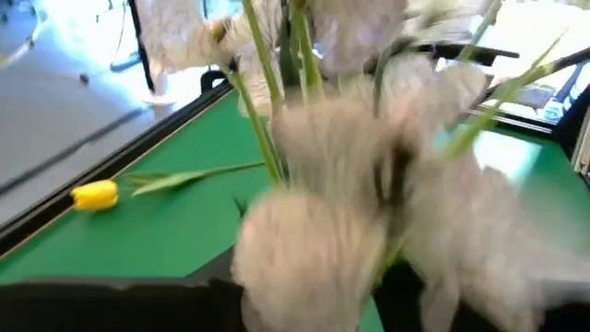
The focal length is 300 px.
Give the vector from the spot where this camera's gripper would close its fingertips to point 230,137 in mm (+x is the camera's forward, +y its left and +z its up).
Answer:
(423, 129, 75)

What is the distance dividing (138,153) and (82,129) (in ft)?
5.790

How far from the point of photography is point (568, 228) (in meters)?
0.450

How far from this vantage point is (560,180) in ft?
1.787

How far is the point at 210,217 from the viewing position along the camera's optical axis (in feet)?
1.275

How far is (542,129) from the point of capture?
667 millimetres

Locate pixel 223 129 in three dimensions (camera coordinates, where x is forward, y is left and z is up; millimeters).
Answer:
(550, 137, 73)

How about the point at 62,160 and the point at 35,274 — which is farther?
the point at 62,160

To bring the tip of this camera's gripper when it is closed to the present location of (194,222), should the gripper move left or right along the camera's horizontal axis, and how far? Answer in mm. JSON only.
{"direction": "left", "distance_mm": 141}

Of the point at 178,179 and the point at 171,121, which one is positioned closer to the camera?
the point at 178,179

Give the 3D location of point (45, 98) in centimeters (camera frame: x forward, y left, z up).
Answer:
(205.4, 175.5, 49.5)

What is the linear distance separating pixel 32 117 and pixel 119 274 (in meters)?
2.194

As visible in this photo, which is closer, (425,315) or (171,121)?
(425,315)

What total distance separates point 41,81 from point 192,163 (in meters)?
2.545

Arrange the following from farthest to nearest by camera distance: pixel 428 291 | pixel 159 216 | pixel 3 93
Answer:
1. pixel 3 93
2. pixel 159 216
3. pixel 428 291

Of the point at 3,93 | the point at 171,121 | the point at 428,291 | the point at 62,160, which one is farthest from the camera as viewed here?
the point at 3,93

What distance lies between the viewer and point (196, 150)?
0.494 meters

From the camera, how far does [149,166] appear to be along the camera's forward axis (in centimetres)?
45.1

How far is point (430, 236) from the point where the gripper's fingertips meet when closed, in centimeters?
4.6

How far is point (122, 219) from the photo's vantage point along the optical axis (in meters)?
0.368

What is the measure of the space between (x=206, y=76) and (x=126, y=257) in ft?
1.493

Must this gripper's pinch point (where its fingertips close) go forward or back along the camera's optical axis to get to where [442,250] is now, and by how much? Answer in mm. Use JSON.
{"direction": "back", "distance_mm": 41}

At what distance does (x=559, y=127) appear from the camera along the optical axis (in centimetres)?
65.0

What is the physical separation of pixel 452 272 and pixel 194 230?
13.84 inches

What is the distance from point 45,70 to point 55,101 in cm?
55.1

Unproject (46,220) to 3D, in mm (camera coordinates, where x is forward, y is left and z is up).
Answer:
(353, 300, -62)

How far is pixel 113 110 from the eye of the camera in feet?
6.693
